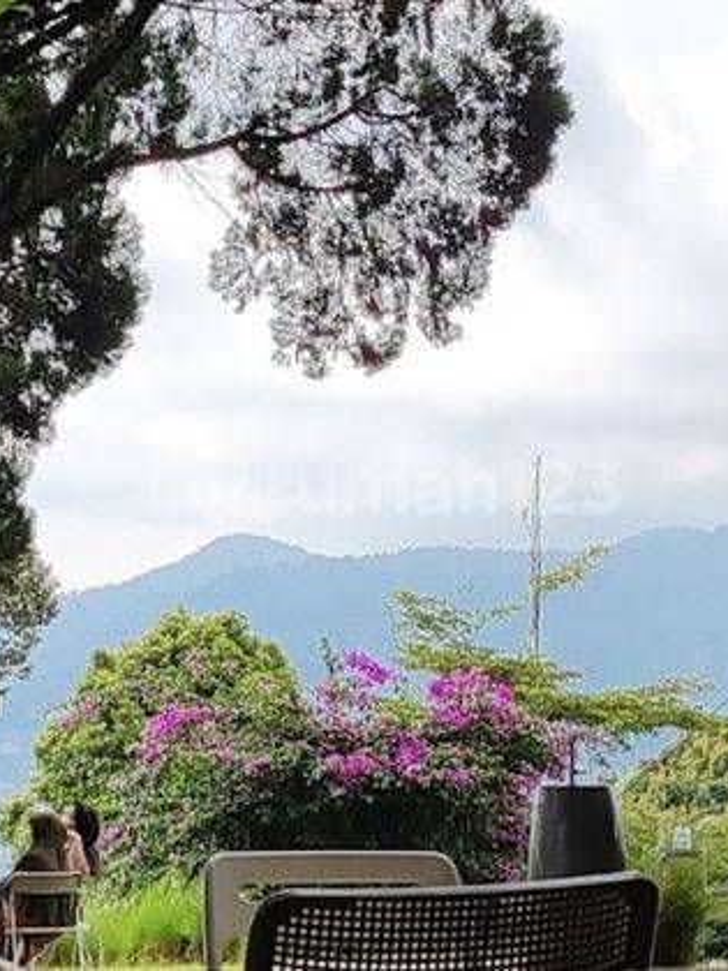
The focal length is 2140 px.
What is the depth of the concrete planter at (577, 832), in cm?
614.1
